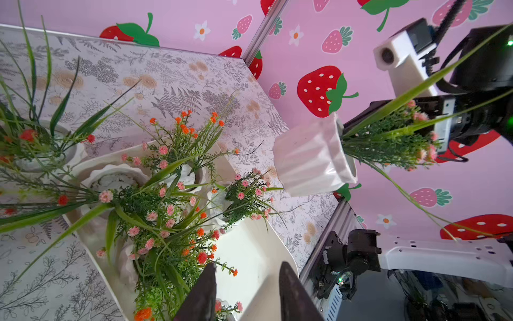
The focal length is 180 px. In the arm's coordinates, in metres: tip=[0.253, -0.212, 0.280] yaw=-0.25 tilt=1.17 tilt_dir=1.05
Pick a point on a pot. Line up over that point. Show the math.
Pot: at (314, 166)
Going straight down, the gripper lands at: (183, 286)
Offset right in the image ≈ 0.096 m
Offset up in the image ≈ 0.107 m
Image right, in the arm's axes = (cos(yaw), sin(yaw)) = (cos(-0.25), sin(-0.25)) = (0.969, -0.247)
Image up, in the arm's axes = (-sin(yaw), cos(yaw)) = (0.247, 0.969)
Move = offset right · image right + offset up · image up = 0.096 · (0.969, -0.247) + 0.107 · (0.247, 0.969) = (0.119, 0.080) m
Goal = tip + move = (0.253, -0.212) + (0.119, 0.080) = (0.372, -0.132) m
Distance to move = √(0.119² + 0.080²) = 0.143 m
Already lined up (within 0.02 m)? 0.143 ≥ 0.02, so no
